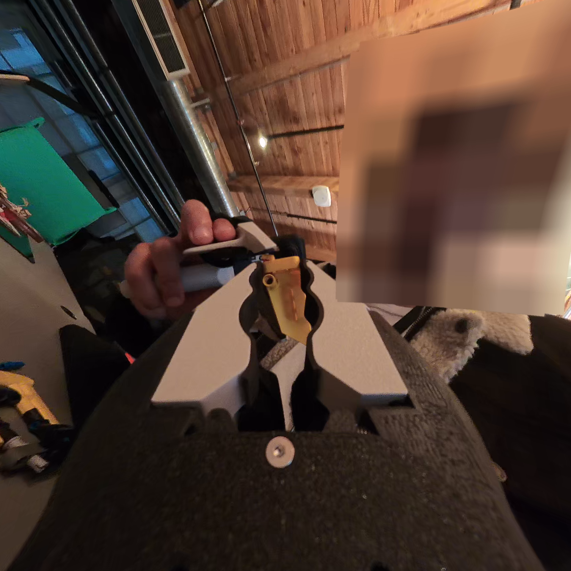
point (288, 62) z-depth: 224.6 centimeters
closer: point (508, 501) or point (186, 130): point (508, 501)
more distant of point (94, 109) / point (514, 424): point (94, 109)
